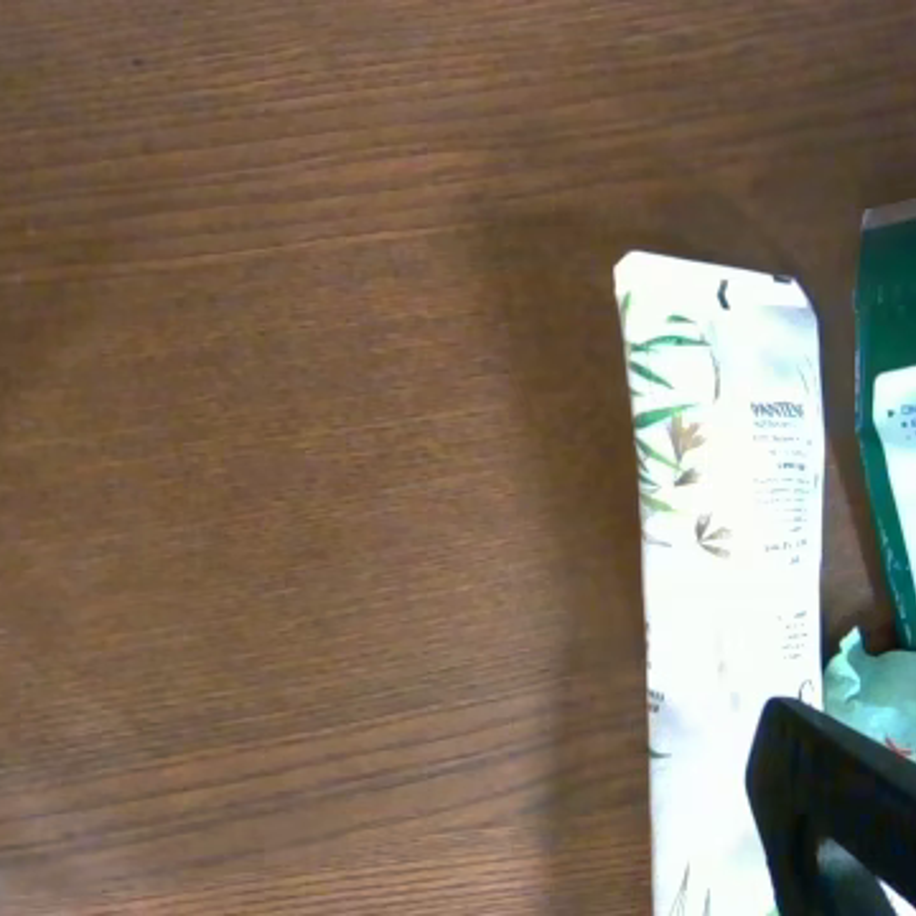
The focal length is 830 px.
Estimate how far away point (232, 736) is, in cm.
23.5
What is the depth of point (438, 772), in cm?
23.3
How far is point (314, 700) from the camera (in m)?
0.235
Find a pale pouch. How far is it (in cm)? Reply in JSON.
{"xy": [716, 319], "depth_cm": 20.3}
